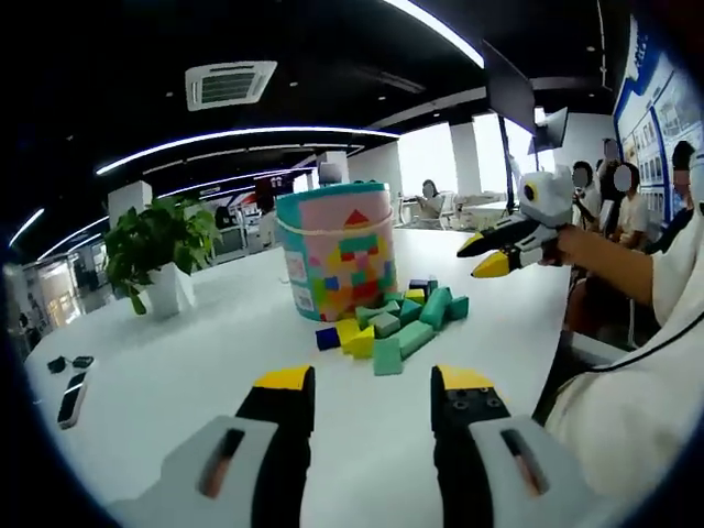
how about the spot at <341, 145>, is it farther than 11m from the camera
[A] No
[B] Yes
A

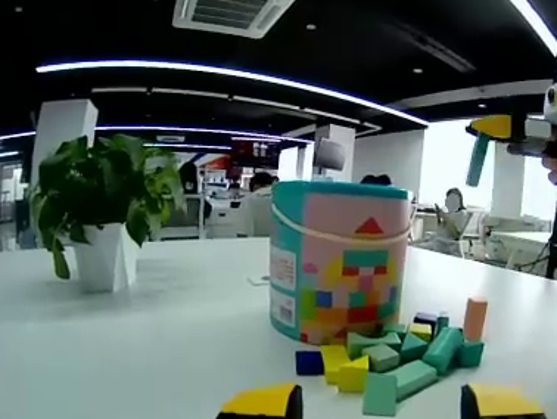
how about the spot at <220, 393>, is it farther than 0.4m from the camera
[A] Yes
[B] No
B

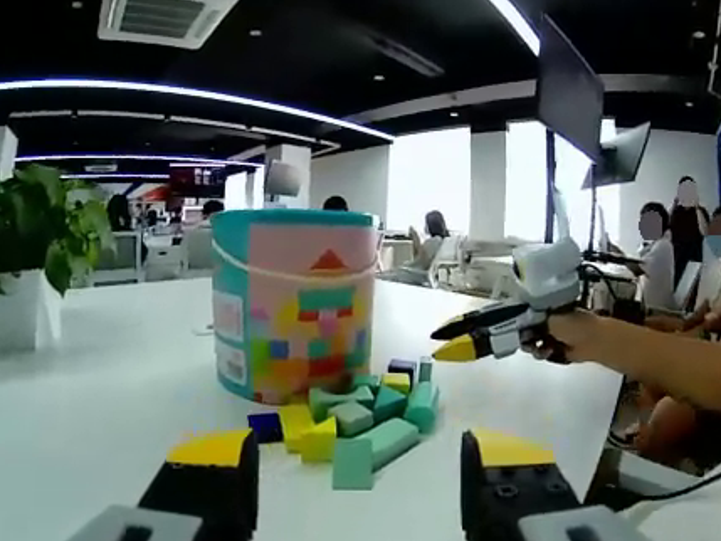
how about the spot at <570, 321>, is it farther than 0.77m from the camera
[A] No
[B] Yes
A

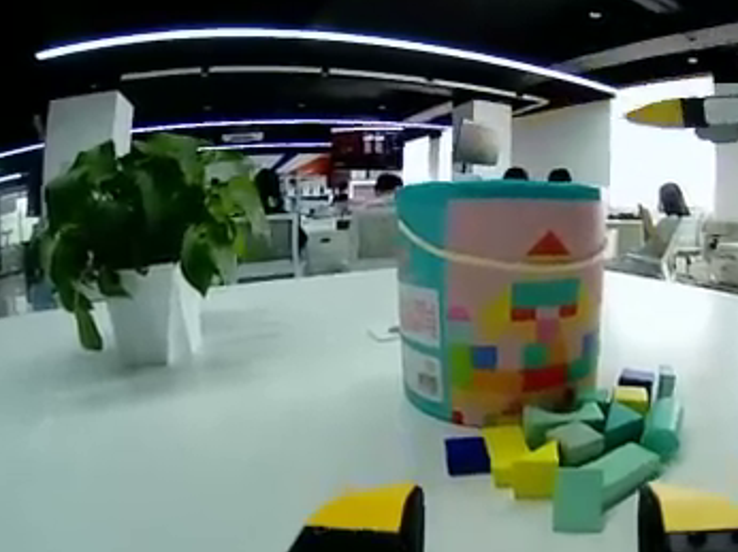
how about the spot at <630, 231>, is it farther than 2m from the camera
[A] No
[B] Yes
B

